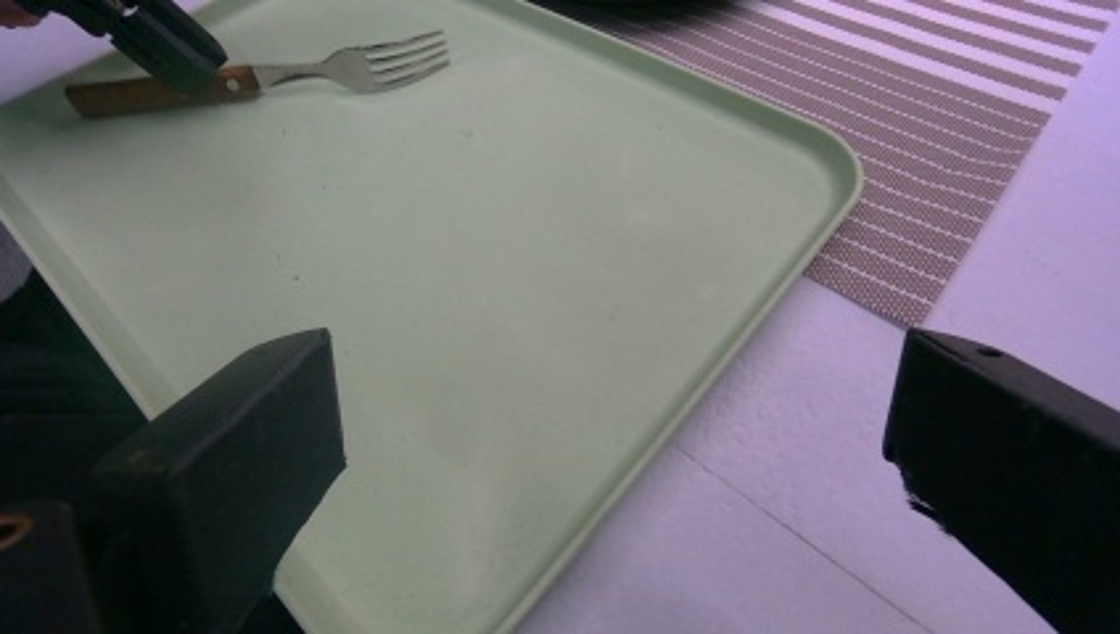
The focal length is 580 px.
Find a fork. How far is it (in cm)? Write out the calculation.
Location: (384, 67)
Edges: (77, 110), (448, 55)
Span in the image = sqrt((448 - 77)**2 + (110 - 55)**2) = 375 px
True span ~ 20.3 cm
Depth = focal length * true span / span in the image = 580 * 20.3 / 375 = 31.4 cm
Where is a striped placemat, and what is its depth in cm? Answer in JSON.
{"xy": [936, 77], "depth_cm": 28.3}
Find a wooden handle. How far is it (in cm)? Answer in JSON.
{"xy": [99, 99], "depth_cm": 30.6}
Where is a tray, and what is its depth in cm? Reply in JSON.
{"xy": [542, 220], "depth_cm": 24.7}
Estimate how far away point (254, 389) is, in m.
0.07
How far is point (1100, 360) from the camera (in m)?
0.20
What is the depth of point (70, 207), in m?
0.28
